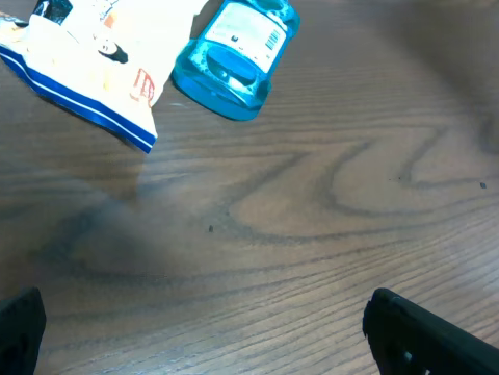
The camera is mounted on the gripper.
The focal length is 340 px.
Input: Give me the side offset to the blue mouthwash bottle seen at column 227, row 61, measured from the fingertips. Use m.
Output: 0.018 meters right
Input: Determine whether the snack bag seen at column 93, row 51 is positioned to the right of the gripper in the frame.
(A) Yes
(B) No
Output: B
Input: Ignoring left-right and up-down, how far ahead of the fingers along the gripper's pointing direction is the blue mouthwash bottle seen at column 227, row 61?
(A) 0.359 meters
(B) 0.068 meters
(C) 0.206 meters
(D) 0.118 meters
Output: C
